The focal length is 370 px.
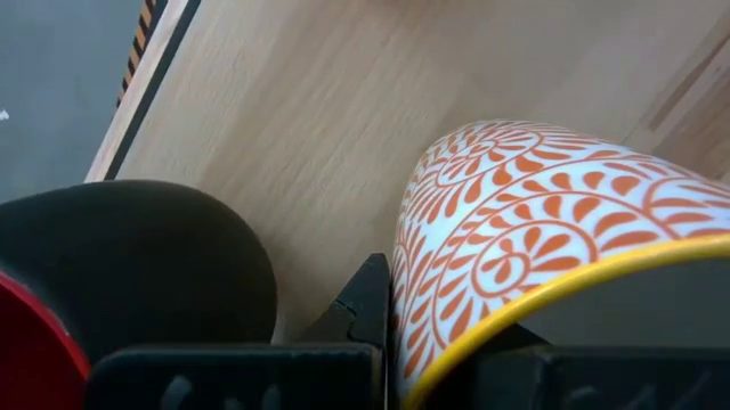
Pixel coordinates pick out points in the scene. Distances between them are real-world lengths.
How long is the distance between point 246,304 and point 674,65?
7.60 inches

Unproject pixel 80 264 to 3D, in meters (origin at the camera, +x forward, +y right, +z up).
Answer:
(0.088, -0.069, -0.014)

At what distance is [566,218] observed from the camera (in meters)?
0.061

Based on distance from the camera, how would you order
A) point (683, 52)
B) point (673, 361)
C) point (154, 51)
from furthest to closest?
point (154, 51) > point (683, 52) > point (673, 361)

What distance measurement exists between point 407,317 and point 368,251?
106mm

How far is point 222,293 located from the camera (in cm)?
11.9

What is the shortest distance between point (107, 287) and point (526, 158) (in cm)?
10.4

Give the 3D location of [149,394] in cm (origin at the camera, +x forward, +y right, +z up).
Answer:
(3.6, -2.1, -1.8)

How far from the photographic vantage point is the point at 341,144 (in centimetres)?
17.1

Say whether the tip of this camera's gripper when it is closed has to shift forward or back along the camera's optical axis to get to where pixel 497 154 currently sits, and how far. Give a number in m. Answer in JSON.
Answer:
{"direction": "back", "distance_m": 0.018}

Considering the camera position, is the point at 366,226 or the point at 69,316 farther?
the point at 366,226

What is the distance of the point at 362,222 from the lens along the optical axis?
0.175 m

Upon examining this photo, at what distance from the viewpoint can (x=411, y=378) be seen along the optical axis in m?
0.063

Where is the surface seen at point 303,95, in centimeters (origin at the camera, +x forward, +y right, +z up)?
(16.9, -2.9, 5.2)

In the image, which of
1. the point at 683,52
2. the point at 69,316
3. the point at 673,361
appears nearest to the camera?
the point at 673,361

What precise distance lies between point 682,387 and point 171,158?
197 mm

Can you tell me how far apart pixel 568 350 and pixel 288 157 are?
0.506 ft

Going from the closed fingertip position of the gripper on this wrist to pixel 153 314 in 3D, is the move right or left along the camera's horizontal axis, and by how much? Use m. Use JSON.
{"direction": "left", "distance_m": 0.065}

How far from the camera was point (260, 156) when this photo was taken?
176mm

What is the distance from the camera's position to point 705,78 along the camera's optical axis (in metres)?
0.189

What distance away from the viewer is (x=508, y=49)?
15.6cm

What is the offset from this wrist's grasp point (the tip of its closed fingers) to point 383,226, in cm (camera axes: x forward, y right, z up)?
(6.5, -0.3, 1.1)

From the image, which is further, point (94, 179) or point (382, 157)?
point (94, 179)

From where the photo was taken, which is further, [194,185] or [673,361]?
[194,185]

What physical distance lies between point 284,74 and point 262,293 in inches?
3.85

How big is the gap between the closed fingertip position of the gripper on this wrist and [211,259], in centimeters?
6.3

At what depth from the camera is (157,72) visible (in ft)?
0.576
